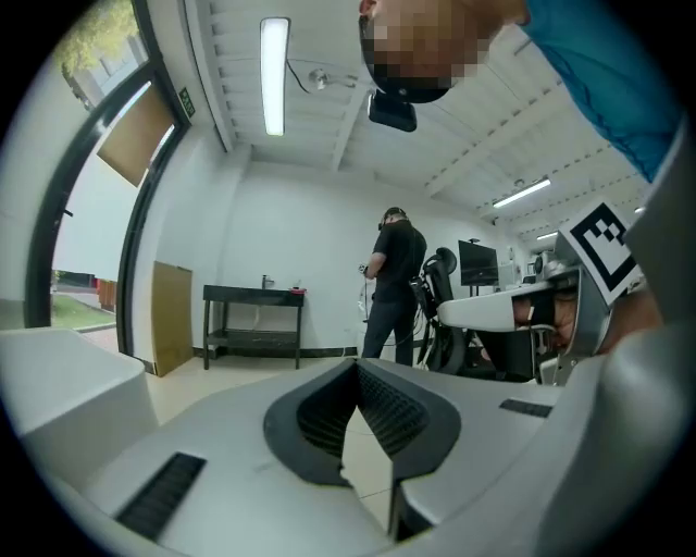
Prompt: Estimate the true distance between the surface at x=266, y=163 and the surface at x=277, y=162. Reply in plain English.
Response: Straight-line distance, the surface at x=266, y=163 to the surface at x=277, y=162: 0.17 metres.

Prompt: Looking at this photo, is the surface at x=266, y=163 or the surface at x=234, y=306 farther from where the picture was taken? Answer in a sentence.
Response: Given the surface at x=266, y=163 and the surface at x=234, y=306, the farther one from the lens is the surface at x=266, y=163.

Prompt: Roughly how far is the surface at x=353, y=181 from the surface at x=234, y=306 in the actual scene? Answer in a sentence.
Response: Taking depth into account, the surface at x=353, y=181 and the surface at x=234, y=306 are 2.52 metres apart.

Prompt: Let me check the distance from the surface at x=392, y=180 to the surface at x=402, y=242. Answer in a sentence.
Response: The estimated distance from the surface at x=402, y=242 to the surface at x=392, y=180 is 2.35 metres.

Prompt: is the surface at x=353, y=181 further away than 4 metres from cam
Response: No.

Prompt: Are the camera and the surface at x=360, y=294 more than 1.2 metres apart?
Response: Yes.

